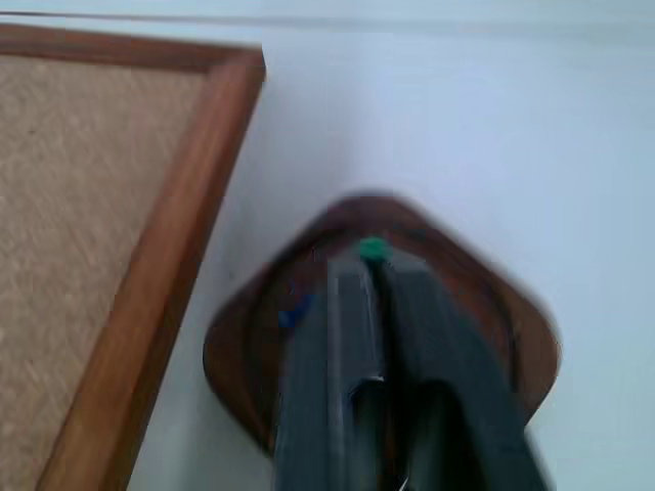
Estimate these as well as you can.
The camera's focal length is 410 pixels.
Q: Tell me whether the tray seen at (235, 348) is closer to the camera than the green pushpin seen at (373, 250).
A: No
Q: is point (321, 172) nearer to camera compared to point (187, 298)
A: No
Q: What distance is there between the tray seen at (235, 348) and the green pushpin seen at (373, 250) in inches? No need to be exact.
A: 2 inches
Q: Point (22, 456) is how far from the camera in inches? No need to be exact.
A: 4 inches
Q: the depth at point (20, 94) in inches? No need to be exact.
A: 7 inches
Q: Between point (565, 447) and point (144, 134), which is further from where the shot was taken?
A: Point (144, 134)
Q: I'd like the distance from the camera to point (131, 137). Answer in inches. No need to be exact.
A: 7 inches
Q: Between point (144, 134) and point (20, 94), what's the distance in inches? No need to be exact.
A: 3 inches
